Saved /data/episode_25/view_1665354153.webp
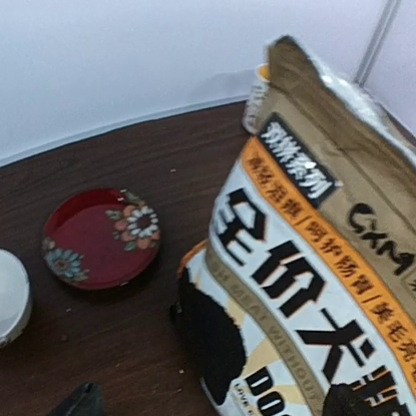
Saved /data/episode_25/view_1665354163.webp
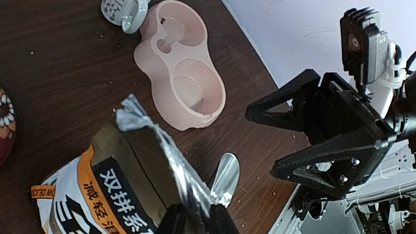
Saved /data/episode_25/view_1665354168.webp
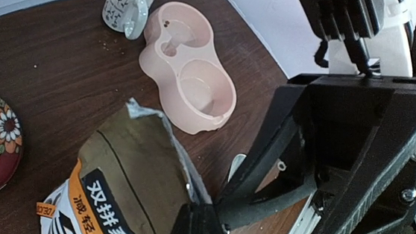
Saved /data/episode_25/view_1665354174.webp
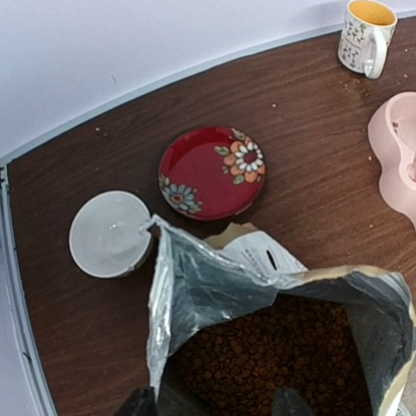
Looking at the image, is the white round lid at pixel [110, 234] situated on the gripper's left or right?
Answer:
Left
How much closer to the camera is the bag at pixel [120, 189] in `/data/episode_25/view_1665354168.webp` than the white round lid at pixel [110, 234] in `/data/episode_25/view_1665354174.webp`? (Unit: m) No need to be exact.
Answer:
0.36 metres
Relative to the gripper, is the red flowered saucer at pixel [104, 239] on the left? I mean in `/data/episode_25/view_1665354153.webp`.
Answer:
Yes
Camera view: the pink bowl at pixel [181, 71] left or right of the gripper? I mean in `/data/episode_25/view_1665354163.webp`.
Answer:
Left
